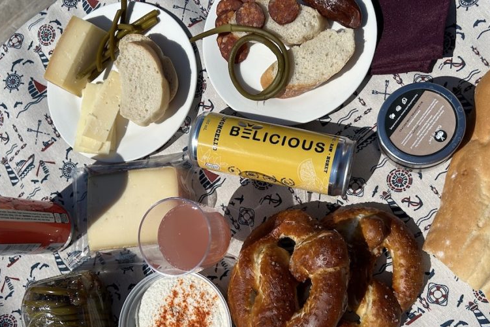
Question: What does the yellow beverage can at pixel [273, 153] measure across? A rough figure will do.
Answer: 5 cm

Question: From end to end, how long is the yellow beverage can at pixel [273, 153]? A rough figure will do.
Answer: 15 cm

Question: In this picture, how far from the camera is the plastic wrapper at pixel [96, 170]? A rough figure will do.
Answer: 62 cm

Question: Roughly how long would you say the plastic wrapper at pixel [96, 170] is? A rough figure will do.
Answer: 17 cm

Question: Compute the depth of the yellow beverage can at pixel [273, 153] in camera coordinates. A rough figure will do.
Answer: 54 cm

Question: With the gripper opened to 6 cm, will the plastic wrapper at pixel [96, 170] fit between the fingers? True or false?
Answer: false

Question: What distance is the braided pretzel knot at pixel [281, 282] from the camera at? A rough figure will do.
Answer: 51 cm

